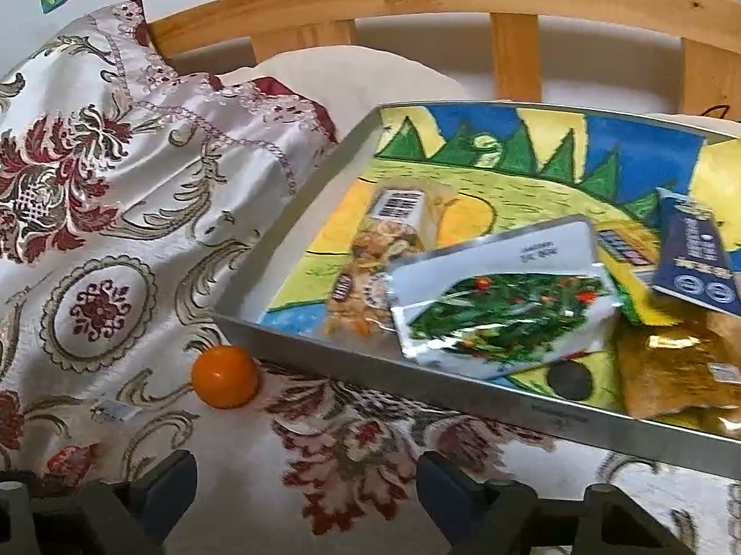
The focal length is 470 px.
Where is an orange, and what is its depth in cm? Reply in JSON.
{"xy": [226, 377], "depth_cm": 22.6}
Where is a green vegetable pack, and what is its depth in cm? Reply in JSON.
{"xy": [501, 304], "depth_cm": 18.2}
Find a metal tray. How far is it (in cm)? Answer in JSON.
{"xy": [363, 376], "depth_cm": 21.1}
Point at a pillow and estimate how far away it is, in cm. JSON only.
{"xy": [351, 79], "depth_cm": 38.6}
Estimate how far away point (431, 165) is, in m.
0.332
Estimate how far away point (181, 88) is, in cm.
38.6
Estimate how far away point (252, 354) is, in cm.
25.3
